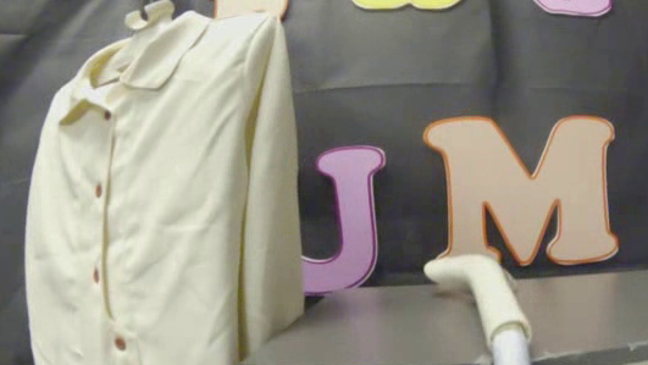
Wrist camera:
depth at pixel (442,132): 25.7 inches
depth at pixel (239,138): 14.6 inches
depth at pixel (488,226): 24.3 inches
